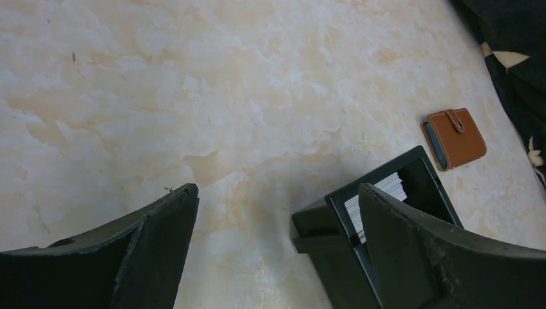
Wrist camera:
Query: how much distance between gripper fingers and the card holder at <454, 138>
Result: 33.9 centimeters.
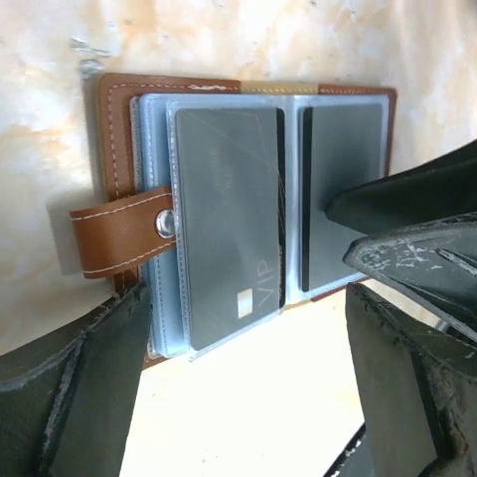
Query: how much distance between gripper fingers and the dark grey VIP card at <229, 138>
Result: 5.5 centimeters.
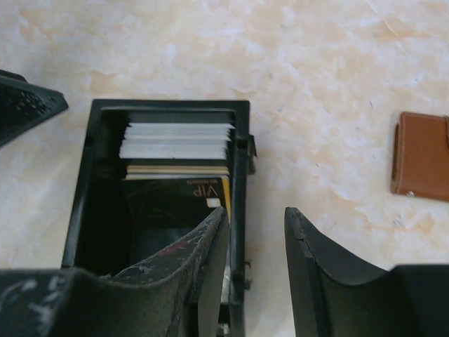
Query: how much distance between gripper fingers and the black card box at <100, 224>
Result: 14.3 centimeters.
